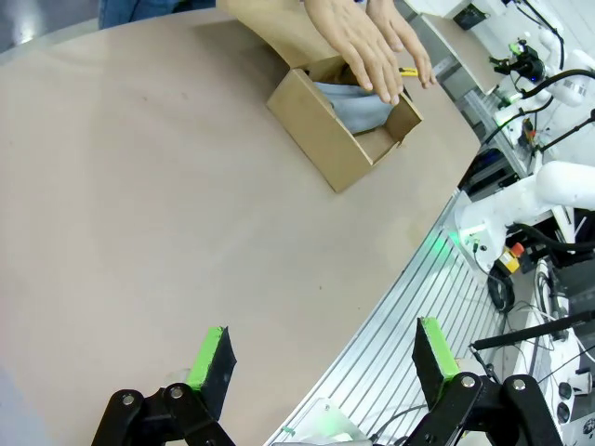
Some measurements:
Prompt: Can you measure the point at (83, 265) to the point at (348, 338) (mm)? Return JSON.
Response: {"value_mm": 340}

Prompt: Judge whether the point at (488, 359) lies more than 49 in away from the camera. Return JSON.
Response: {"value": false}

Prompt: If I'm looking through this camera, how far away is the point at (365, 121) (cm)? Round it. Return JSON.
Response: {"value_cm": 57}

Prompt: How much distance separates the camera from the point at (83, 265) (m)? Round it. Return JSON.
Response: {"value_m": 0.30}

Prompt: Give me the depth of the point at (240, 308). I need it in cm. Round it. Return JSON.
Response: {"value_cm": 38}

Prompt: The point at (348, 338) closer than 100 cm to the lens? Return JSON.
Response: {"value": true}

